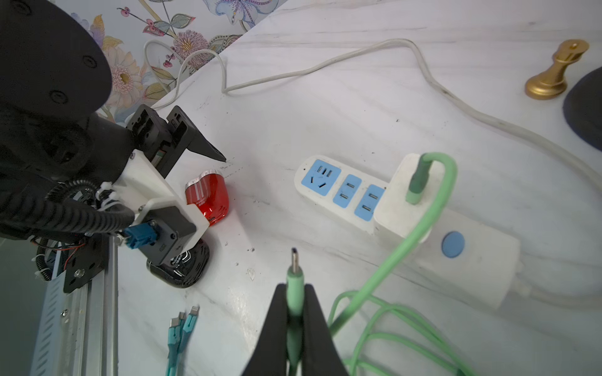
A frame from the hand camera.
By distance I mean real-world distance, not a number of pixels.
Going straight from the spot at pixel [409, 287] to the spot at pixel [478, 169] covers 0.126 m.
Along the camera's viewing axis, the spot at pixel [212, 248] is 0.267 m out.
Of the two, the spot at pixel [478, 169] and the spot at pixel [96, 142], the one nearest the camera is the spot at pixel [96, 142].
The camera is separated from the spot at pixel [409, 287] by 0.178 m.
The camera is separated from the spot at pixel [284, 129] by 0.326 m.
The spot at pixel [244, 204] sits 0.283 m from the camera.
From the look of it, the spot at pixel [224, 283] is 0.239 m from the camera.
The distance from the spot at pixel [244, 204] to the spot at pixel [96, 142] is 0.160 m.
